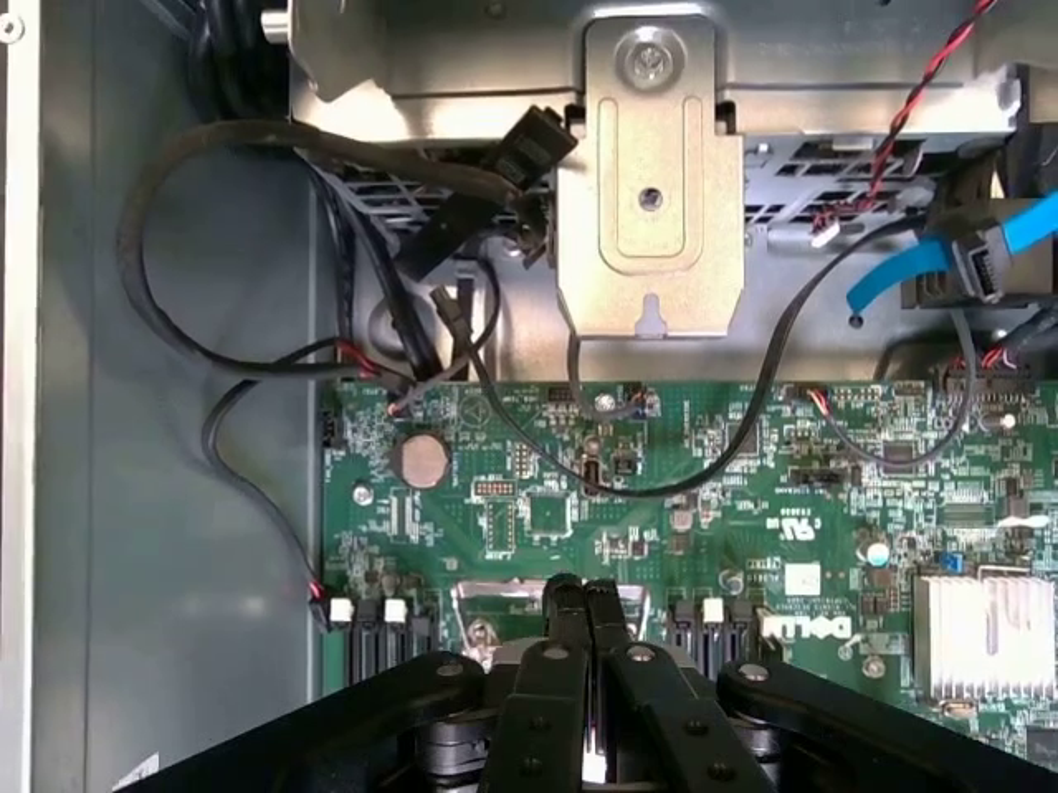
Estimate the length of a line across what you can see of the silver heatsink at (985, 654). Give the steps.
True span ≈ 4.3 cm
Edge pixels: (985, 579), (985, 698)
Span in the image = 698 - 579 = 119 px
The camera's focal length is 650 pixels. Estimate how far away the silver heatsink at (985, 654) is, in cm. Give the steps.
Distance = focal length * true span / span in the image = 650 * 4.3 / 119 = 23.5 cm
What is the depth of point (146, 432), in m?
0.153
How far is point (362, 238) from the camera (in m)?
0.256
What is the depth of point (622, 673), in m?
0.101
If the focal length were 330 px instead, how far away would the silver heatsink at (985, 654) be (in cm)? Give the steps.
Distance = focal length * true span / span in the image = 330 * 4.3 / 119 = 11.9 cm
